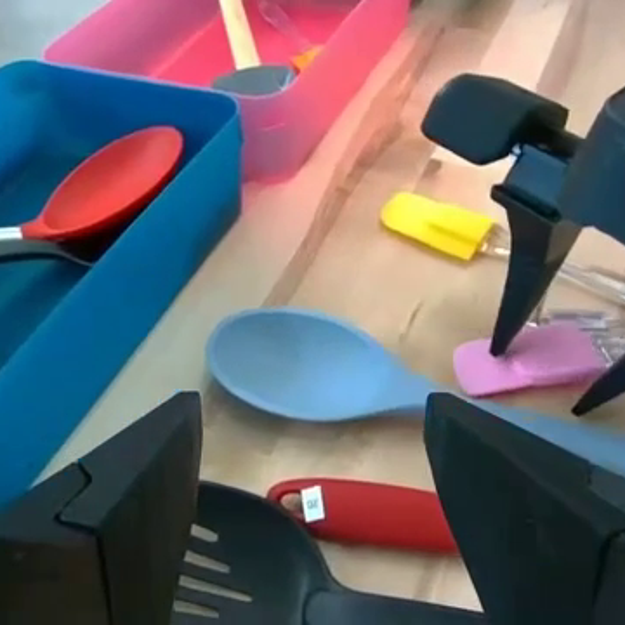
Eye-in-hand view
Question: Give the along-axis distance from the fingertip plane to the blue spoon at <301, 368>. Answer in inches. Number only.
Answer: 5.4

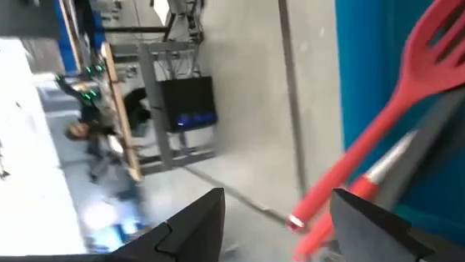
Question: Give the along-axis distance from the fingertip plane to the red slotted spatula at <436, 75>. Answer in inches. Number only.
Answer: 4.2

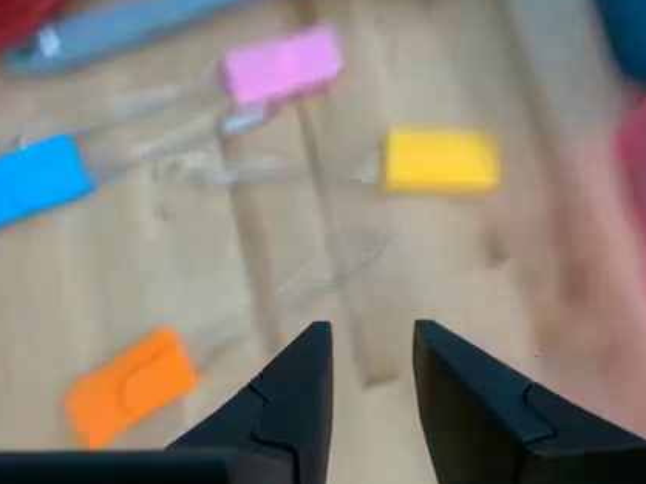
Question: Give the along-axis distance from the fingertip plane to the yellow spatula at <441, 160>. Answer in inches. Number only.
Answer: 6.5

